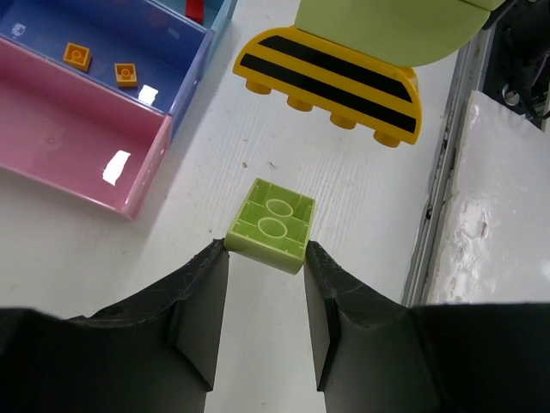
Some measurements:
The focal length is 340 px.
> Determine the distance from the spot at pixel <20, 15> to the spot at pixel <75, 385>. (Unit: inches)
14 in
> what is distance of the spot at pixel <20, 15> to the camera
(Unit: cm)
27 cm
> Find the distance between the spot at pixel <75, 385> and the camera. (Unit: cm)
4 cm
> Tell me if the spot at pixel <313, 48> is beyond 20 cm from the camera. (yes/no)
no
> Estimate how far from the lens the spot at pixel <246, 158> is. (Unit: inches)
13 in
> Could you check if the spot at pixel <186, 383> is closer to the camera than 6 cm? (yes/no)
no
